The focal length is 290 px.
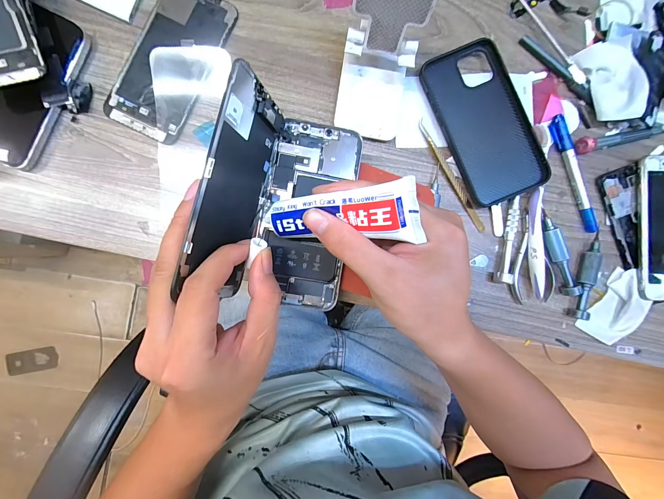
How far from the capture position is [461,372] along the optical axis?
222 mm

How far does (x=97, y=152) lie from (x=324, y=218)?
0.251 metres

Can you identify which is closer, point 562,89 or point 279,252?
point 279,252

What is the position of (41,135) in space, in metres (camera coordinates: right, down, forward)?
(-0.272, -0.107, 0.268)

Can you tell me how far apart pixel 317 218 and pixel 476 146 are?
21.6 centimetres

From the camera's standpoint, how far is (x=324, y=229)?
19.2 cm

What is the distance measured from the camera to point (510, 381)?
0.252m

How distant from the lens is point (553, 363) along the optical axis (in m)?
1.119

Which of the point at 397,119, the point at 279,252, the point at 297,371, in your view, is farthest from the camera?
the point at 297,371

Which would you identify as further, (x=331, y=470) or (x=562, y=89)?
(x=562, y=89)

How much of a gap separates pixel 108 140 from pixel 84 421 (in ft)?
1.073

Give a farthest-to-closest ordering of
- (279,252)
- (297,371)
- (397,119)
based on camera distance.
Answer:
1. (297,371)
2. (397,119)
3. (279,252)

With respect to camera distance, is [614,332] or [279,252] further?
[614,332]

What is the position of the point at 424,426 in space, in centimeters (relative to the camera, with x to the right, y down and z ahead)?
(12.7, 24.4, 39.4)

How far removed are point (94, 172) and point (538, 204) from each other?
0.447 m

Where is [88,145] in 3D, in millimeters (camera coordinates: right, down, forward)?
(-237, -101, 278)

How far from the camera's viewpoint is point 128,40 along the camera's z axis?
283 millimetres

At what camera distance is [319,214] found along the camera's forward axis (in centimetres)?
19.2

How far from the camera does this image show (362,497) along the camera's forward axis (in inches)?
9.12

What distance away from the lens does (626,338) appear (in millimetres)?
315

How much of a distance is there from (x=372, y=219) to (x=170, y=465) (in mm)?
250

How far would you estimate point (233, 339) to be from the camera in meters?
0.193

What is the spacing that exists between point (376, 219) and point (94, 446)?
0.422 metres
